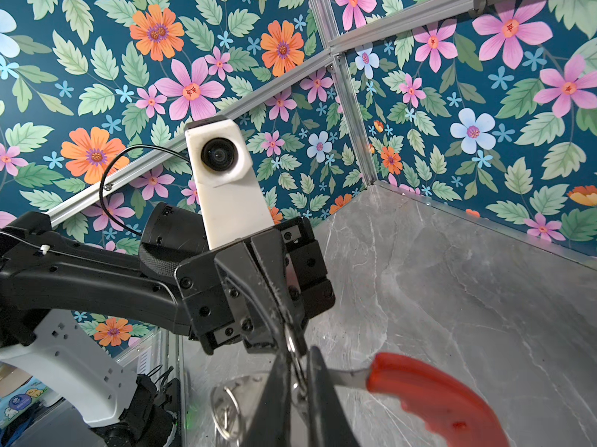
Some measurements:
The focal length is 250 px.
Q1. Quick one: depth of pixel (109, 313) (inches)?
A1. 10.0 inches

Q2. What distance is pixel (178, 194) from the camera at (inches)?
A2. 25.8 inches

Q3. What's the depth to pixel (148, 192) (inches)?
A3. 24.6 inches

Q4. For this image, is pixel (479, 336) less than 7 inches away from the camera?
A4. no

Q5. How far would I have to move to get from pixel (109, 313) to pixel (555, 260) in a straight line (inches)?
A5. 25.6 inches

